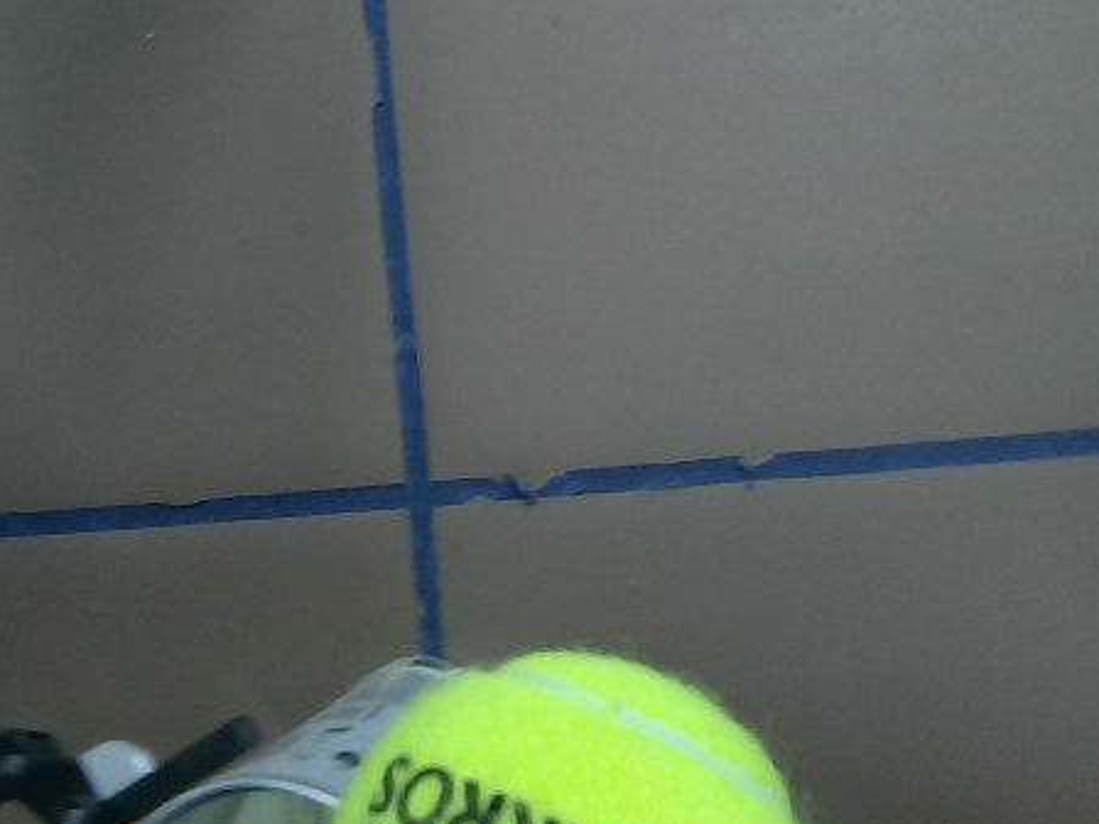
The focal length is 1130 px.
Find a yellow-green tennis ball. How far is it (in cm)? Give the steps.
Pixel: (562, 790)
Edge pixels: (347, 794), (786, 794)
Size in the image = 786 - 347 = 439 px
Physical size ≈ 6.0 cm
Depth = focal length * physical size / size in the image = 1130 * 6.0 / 439 = 15.4 cm
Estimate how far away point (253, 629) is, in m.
0.45
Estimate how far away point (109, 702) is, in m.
0.45
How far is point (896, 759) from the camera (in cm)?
41.5
